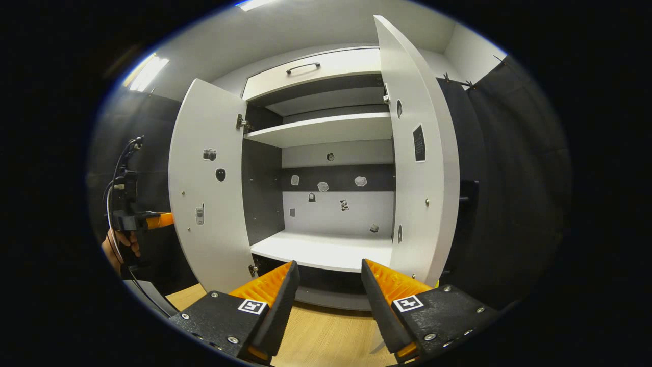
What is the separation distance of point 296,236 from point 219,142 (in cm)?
53.5

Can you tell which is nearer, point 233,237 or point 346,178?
point 233,237

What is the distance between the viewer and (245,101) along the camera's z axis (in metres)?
0.491

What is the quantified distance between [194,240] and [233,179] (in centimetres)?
27.1

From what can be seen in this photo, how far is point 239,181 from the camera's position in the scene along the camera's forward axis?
507mm

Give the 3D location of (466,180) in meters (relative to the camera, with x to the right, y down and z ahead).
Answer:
(0.700, -0.023, 0.589)

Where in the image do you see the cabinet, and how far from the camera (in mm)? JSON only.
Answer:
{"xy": [326, 129], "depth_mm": 484}

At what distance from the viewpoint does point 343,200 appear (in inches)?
27.27

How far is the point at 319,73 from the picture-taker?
399 millimetres

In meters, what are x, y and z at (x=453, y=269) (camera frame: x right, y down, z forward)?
(0.688, 0.520, 0.556)

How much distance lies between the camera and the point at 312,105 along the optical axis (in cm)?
63.2

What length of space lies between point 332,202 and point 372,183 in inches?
7.83

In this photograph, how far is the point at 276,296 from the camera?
0.275ft

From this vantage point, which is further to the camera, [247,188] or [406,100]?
[247,188]

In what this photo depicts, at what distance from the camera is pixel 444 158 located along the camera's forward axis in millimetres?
92

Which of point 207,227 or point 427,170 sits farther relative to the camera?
point 207,227

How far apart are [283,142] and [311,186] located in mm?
253

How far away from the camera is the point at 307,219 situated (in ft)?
2.455
